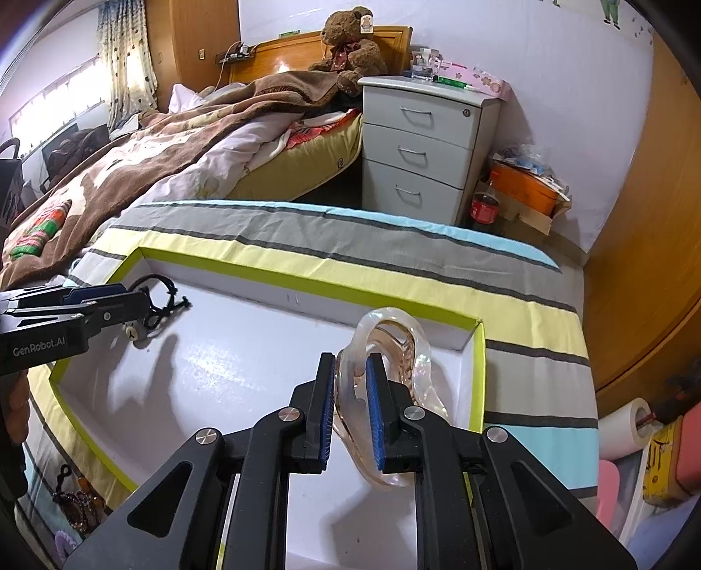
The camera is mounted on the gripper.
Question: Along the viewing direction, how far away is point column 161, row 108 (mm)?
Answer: In this image, the depth of point column 161, row 108 is roughly 1529 millimeters.

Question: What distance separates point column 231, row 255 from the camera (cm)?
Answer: The estimated depth of point column 231, row 255 from the camera is 22.1 centimeters.

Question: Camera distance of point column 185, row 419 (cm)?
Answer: The z-distance from the camera to point column 185, row 419 is 12.9 centimeters.

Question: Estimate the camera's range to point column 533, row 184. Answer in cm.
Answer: Looking through the camera, point column 533, row 184 is about 75.7 centimeters away.

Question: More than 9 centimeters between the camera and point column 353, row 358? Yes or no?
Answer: yes

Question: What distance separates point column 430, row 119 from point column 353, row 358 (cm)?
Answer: The real-world distance between point column 430, row 119 and point column 353, row 358 is approximately 79.7 centimeters.

